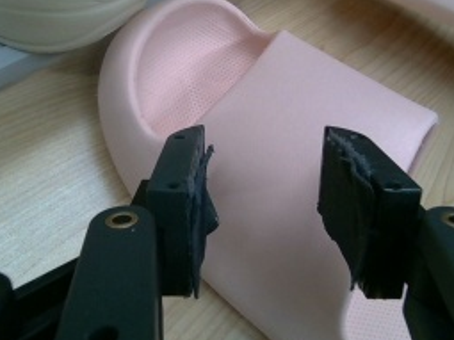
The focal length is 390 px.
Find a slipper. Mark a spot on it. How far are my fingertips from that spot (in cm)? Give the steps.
Where the fingertips would meet: at (260, 160), depth ≈ 11.2 cm
Slipper: at (196, 68), depth ≈ 18.6 cm
Forward = object depth - fingertip depth = 18.6 - 11.2 = 7.4 cm
Right of the fingertips ≈ -2.4 cm
Down from the fingertips ≈ -4.3 cm
Total distance = sqrt(forward^2 + right^2 + down^2) = sqrt(7.4^2 + (-2.4)^2 + (-4.3)^2) = 8.9 cm
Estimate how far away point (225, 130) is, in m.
0.14
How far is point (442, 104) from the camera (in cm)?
29.2
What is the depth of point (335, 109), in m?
0.14
